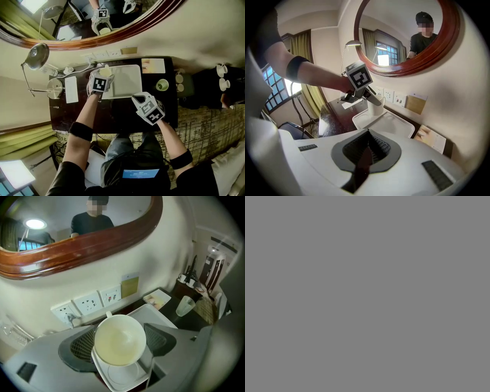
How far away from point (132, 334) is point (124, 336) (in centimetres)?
1.6

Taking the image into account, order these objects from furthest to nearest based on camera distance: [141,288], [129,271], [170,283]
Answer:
[170,283] > [141,288] > [129,271]

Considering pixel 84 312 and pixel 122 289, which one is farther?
pixel 122 289

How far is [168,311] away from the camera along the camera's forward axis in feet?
0.97

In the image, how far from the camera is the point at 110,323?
0.311 feet

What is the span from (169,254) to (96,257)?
49.5 cm

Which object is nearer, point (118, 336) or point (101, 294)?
point (118, 336)

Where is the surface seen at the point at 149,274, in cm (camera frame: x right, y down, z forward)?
(14.9, -11.1, 32.0)

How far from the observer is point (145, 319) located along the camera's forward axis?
0.25 metres

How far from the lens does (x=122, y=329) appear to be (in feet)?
0.32

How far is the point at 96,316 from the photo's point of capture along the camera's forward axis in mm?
268

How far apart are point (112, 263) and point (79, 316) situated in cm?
24.0

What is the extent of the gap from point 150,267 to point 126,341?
1.112ft

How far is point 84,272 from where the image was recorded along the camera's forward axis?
15.2 cm

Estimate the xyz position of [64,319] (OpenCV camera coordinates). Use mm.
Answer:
(-222, 101, 168)

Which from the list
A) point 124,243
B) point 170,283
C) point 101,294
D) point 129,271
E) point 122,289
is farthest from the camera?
point 170,283

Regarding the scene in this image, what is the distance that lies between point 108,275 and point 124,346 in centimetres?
19.9

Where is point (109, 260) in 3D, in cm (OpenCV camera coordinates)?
(-3.9, -10.5, 17.5)

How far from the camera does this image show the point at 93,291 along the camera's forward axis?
197 mm

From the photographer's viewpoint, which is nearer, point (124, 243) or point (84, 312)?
point (124, 243)

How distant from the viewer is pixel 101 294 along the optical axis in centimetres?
21.8

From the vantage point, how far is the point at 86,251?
10.9 cm

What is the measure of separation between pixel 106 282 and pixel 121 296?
10.8cm
